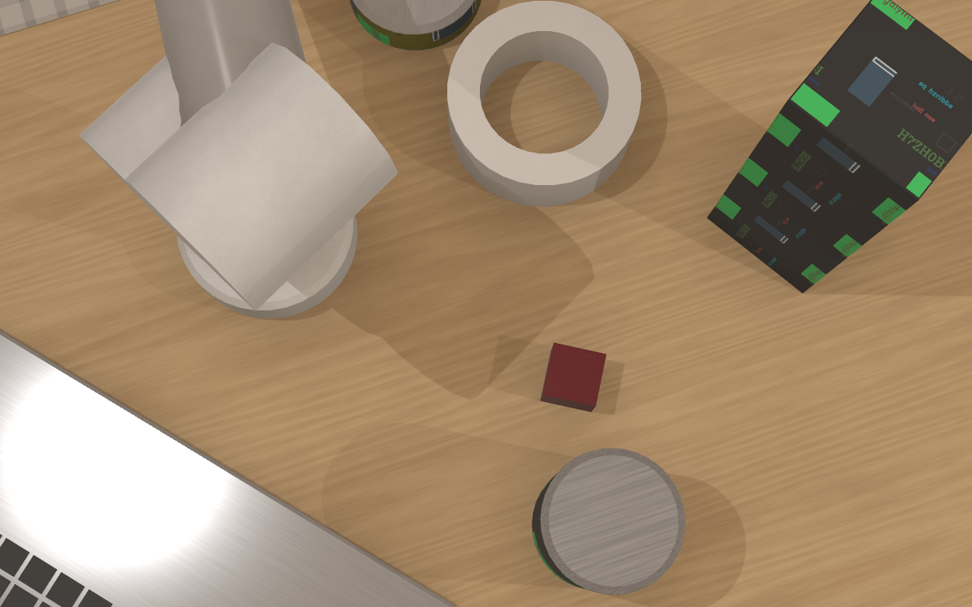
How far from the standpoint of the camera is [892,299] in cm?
81.2

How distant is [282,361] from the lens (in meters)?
0.802

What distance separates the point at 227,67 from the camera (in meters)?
0.571

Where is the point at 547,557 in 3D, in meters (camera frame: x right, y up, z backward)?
(0.032, -0.135, -0.707)

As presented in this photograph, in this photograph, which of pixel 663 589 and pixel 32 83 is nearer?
pixel 663 589

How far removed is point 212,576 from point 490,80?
1.119ft

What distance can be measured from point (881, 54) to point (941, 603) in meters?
0.345

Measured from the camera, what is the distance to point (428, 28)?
808 millimetres

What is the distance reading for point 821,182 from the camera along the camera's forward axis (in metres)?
0.658

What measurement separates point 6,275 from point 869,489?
1.754 feet

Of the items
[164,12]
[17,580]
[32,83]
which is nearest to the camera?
[164,12]

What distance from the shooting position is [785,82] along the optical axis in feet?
2.749

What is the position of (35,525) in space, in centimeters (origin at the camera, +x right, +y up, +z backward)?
(-26.0, -12.8, -77.1)

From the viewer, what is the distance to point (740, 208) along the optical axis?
0.766 m

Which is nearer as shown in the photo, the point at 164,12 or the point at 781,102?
the point at 164,12

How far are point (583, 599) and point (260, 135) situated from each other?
36.7cm

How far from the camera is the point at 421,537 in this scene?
2.570 feet
